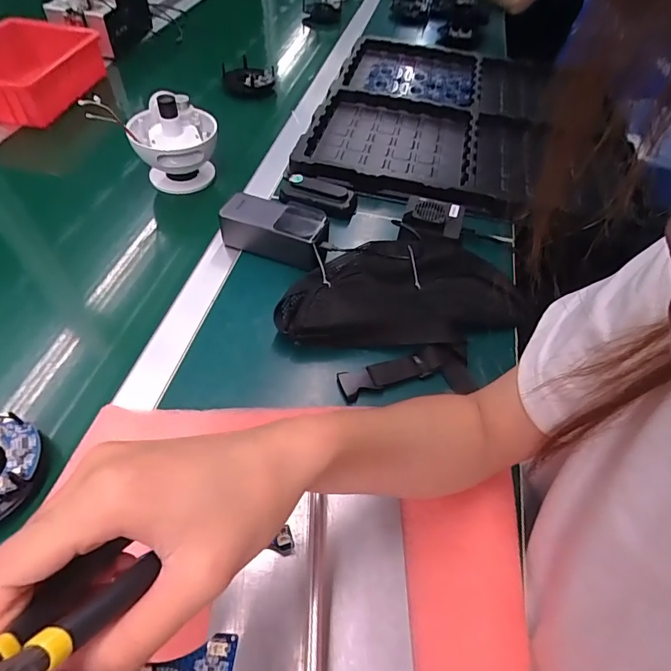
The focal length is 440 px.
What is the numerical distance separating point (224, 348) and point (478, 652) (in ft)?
1.15

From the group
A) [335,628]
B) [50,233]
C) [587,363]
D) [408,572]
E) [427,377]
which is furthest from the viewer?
[50,233]

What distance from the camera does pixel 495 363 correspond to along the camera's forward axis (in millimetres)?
485

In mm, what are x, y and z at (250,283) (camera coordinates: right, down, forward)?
(-104, -64, 539)

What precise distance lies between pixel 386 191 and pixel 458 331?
264 mm

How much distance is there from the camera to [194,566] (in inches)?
6.22

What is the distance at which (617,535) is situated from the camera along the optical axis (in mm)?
252

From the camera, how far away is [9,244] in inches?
31.96

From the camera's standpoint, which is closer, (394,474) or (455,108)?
(394,474)

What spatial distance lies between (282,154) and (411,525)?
614 millimetres

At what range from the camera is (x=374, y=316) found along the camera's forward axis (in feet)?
1.59

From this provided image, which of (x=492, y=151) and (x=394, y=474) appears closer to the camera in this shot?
(x=394, y=474)

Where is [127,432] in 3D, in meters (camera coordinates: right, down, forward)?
(-0.185, 0.086, 0.393)

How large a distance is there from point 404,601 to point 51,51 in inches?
45.87

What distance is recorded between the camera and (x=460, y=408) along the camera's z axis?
0.34 m

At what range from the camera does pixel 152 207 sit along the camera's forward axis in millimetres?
643

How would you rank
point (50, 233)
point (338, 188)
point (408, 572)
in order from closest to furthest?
1. point (408, 572)
2. point (338, 188)
3. point (50, 233)

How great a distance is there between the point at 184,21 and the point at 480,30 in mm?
778

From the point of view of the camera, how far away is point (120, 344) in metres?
0.60

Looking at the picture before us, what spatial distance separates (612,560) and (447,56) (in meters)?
1.03

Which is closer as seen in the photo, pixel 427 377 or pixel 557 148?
pixel 427 377

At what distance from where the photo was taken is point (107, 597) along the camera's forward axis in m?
0.15

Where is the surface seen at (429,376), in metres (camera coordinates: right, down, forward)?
(0.099, 0.044, 0.462)
